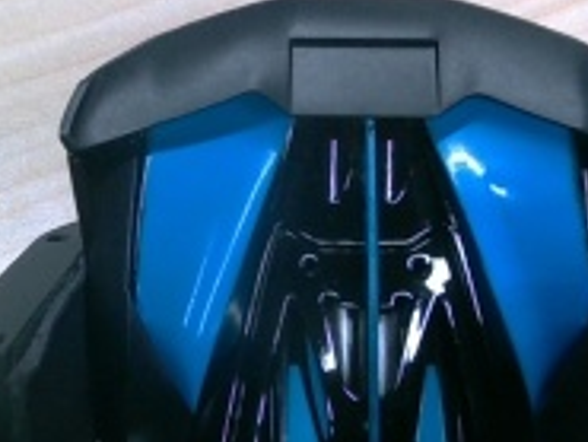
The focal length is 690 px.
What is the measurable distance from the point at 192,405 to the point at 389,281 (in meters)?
0.025

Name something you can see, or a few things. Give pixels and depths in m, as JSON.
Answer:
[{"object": "blue toy car", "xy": [370, 297], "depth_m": 0.076}]

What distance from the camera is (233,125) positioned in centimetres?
7.3

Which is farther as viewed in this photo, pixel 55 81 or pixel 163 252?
pixel 55 81

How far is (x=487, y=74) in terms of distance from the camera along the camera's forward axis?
7.3cm

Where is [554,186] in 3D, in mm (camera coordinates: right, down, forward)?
(28, -4, 74)

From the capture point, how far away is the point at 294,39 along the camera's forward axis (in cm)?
7.3

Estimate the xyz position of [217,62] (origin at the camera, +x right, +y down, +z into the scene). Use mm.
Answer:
(-8, -17, 72)

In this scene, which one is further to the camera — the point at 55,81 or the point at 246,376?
the point at 55,81

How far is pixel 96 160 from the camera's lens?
0.073 metres

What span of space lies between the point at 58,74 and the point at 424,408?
90mm

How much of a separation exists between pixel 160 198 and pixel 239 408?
25 mm

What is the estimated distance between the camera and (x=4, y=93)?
124mm

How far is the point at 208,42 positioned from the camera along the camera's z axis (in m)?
0.072

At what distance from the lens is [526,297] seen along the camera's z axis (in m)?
0.074

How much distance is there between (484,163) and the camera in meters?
0.073
